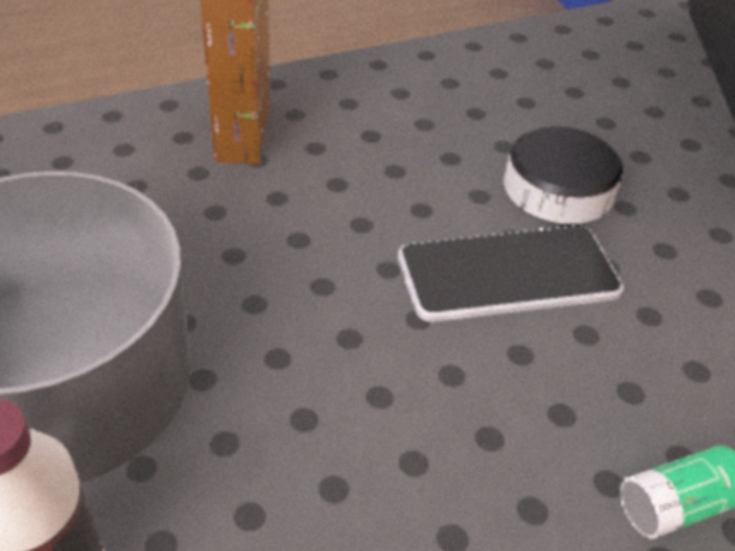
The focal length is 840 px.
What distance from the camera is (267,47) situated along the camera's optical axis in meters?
0.679

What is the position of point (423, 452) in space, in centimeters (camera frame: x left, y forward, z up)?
(-3.2, 49.8, -10.4)

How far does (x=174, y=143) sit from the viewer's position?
0.689 m

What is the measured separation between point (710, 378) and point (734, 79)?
12.10 inches

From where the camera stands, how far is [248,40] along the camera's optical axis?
1.949 ft

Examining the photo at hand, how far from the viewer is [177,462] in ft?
1.578

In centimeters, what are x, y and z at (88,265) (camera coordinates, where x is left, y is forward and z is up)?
(19.1, 56.2, 0.7)

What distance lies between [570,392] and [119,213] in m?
0.306

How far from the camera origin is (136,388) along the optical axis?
1.458 feet

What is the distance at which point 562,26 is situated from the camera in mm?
855

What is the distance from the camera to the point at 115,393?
43.2 cm

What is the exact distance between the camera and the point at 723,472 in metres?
0.464

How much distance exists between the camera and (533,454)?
0.502m

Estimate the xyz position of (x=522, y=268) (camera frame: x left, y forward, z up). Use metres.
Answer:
(-0.109, 0.599, 0.005)
